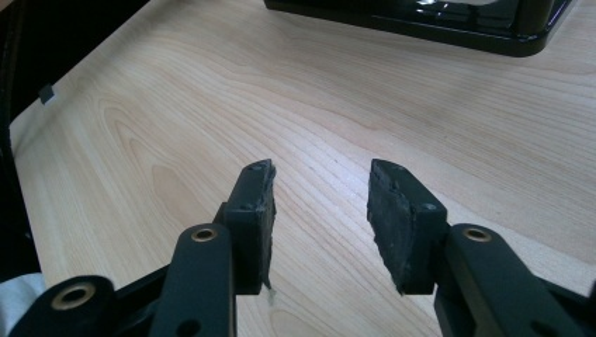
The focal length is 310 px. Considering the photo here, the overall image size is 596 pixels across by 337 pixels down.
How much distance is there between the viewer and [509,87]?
18.8 cm

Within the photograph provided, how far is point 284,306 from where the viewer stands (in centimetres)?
17.1

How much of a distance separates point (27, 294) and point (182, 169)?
18.8 cm

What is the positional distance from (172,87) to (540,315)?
34.8cm

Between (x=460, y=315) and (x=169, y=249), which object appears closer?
(x=460, y=315)

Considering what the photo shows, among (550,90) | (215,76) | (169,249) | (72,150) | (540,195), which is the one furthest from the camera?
(72,150)

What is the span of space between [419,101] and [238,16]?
25.1 centimetres

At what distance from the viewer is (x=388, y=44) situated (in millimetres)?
245

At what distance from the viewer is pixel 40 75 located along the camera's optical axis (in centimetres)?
48.1

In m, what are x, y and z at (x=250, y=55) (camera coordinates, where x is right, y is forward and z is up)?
(-0.046, 0.306, 0.113)

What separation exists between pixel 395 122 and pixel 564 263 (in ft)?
0.374

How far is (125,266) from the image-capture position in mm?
228

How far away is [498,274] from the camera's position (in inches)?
2.24

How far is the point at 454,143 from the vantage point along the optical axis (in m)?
0.183

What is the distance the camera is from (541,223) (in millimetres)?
147

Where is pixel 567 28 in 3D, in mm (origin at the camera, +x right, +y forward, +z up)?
(172, 194, 89)

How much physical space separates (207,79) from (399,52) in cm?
18.8

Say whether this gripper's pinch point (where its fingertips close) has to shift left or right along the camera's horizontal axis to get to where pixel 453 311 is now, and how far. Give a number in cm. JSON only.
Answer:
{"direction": "right", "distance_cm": 2.5}

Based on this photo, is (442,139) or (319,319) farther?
(442,139)

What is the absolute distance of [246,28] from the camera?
0.335m

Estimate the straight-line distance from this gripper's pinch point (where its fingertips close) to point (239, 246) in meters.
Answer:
0.047

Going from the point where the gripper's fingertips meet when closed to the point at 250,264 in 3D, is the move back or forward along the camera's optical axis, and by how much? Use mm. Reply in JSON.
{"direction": "back", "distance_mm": 37}

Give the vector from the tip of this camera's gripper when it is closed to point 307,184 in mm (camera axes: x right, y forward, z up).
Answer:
(-2, 93, -5)

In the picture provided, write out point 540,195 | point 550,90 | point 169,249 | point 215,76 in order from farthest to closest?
point 215,76 → point 169,249 → point 550,90 → point 540,195

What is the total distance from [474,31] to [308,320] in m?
0.212

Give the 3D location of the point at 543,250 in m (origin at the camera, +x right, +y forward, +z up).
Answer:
(0.115, 0.141, -0.038)

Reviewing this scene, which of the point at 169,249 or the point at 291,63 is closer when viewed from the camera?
the point at 169,249
